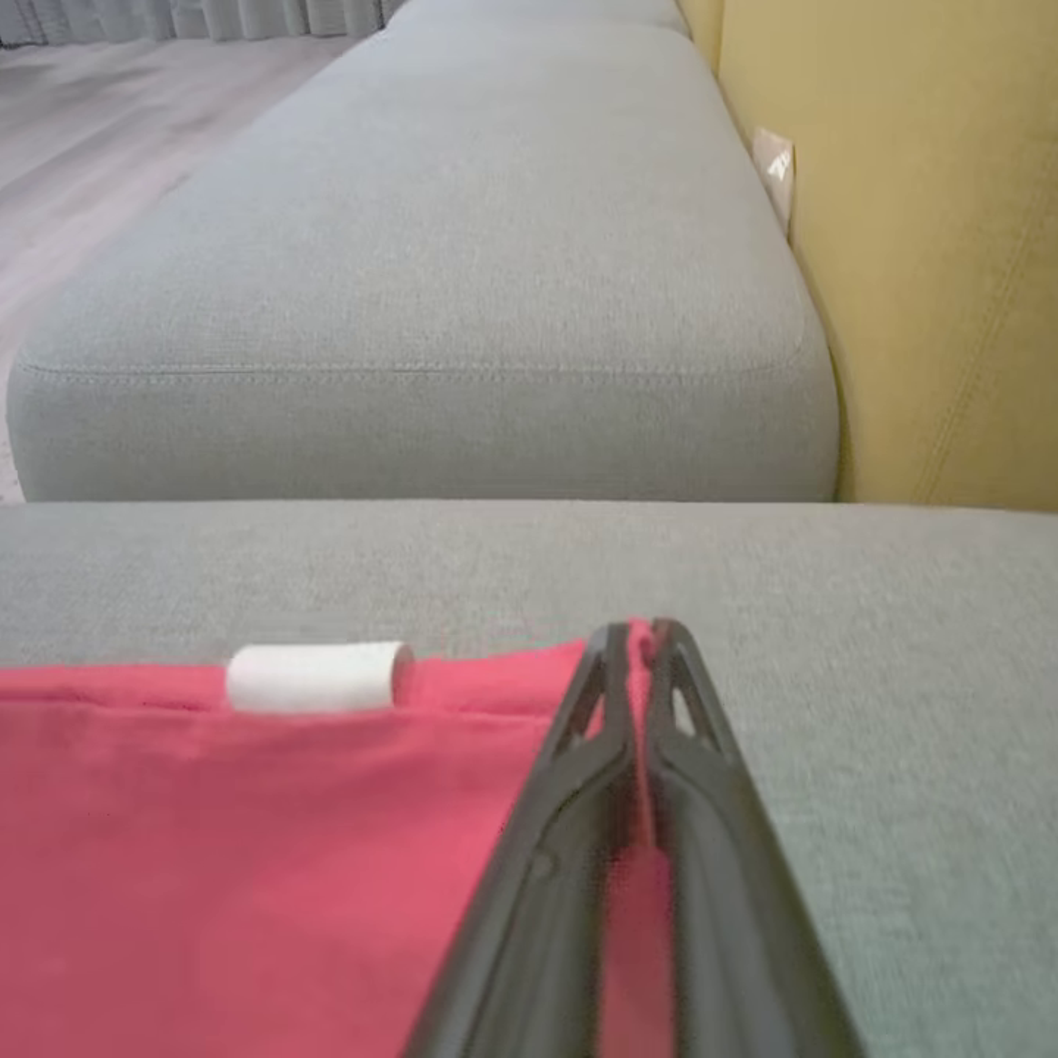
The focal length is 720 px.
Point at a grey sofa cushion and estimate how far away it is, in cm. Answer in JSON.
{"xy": [456, 299], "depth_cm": 45.7}
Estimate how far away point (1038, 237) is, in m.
0.33
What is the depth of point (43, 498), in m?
0.47
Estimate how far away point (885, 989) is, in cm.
16.2
